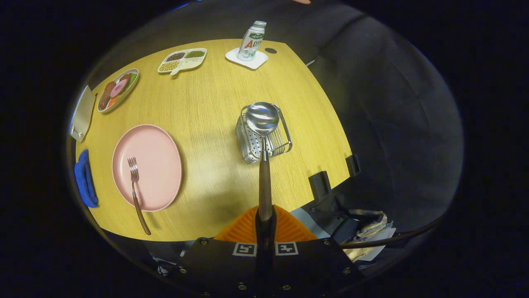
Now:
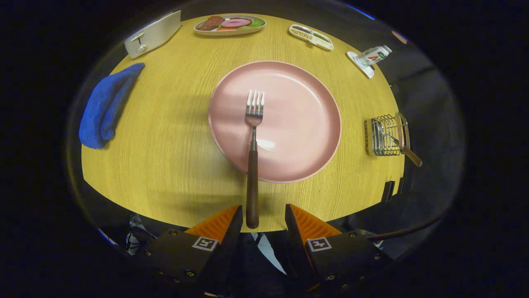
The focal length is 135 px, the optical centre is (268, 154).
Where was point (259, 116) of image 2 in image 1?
[136, 176]
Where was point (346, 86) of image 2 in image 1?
[208, 103]
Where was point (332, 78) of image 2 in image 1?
[189, 105]
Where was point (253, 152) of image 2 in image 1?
[136, 199]
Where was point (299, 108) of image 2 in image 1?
[156, 156]
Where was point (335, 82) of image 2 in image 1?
[193, 106]
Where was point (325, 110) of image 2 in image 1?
[173, 148]
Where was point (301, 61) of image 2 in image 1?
[161, 105]
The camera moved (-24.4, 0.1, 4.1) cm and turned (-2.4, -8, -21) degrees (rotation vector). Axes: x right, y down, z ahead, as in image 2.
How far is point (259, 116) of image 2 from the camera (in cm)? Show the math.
Same point in image 1: (136, 176)
Lens distortion: too large to triangulate
Depth by eye ~ 18.3 cm
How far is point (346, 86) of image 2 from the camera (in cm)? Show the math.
Same point in image 1: (208, 103)
Lens distortion: too large to triangulate
Depth by eye ~ 26.3 cm
